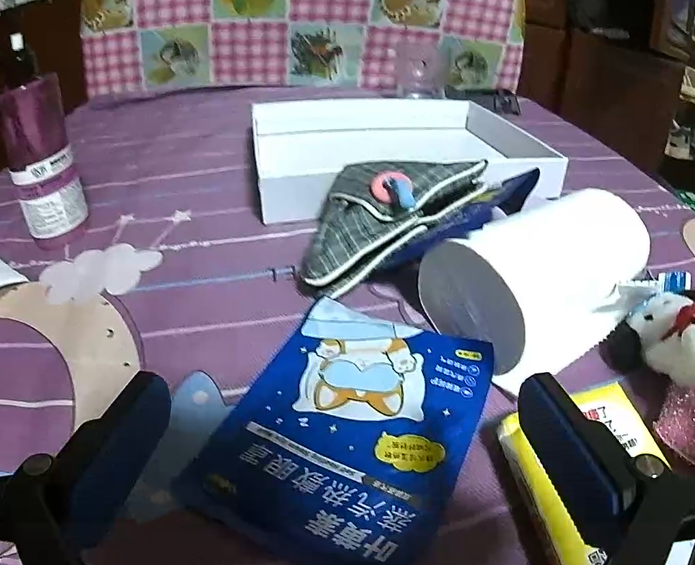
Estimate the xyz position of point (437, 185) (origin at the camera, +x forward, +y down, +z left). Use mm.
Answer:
(236, -56, -53)

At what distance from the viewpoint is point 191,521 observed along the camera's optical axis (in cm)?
13.4

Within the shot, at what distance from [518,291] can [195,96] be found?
0.618 meters

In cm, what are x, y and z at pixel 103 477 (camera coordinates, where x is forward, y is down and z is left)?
(6.9, 4.1, 5.0)

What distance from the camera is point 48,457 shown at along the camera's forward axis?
2.54 inches

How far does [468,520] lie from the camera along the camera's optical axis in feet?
0.455

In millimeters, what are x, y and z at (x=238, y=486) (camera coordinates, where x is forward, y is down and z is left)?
(144, 79, 41)

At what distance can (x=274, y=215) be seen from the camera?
29.7cm

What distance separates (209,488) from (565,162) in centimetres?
36.6

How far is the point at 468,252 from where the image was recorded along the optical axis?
17.9 centimetres

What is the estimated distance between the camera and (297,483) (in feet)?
0.482

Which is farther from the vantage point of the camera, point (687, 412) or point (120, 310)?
point (120, 310)

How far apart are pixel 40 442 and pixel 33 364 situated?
0.054 metres

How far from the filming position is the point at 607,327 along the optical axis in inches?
7.97

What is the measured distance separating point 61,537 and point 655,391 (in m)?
0.253

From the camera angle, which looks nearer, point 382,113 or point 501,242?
point 501,242

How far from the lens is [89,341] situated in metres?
0.202

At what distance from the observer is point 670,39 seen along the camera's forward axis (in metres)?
0.461

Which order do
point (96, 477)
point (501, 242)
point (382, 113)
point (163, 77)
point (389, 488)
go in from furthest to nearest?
point (163, 77), point (382, 113), point (501, 242), point (389, 488), point (96, 477)

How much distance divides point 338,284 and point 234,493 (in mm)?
125

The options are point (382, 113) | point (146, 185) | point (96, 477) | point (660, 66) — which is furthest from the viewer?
point (660, 66)

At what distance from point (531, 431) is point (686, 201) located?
4.103 ft
